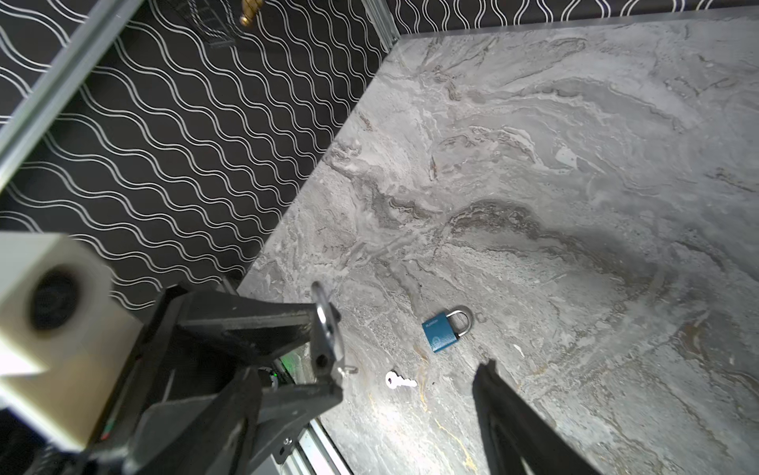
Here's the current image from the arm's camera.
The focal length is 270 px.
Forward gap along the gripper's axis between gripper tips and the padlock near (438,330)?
Roughly 18.9 centimeters.
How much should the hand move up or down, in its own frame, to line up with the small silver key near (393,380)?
Down 24.3 centimeters.
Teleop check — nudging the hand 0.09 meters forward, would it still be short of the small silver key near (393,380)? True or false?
True.
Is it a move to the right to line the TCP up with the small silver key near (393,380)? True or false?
True.
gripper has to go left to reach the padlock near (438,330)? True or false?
False.
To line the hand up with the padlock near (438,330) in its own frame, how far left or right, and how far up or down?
Right 9.7 centimeters / down 17.5 centimeters.
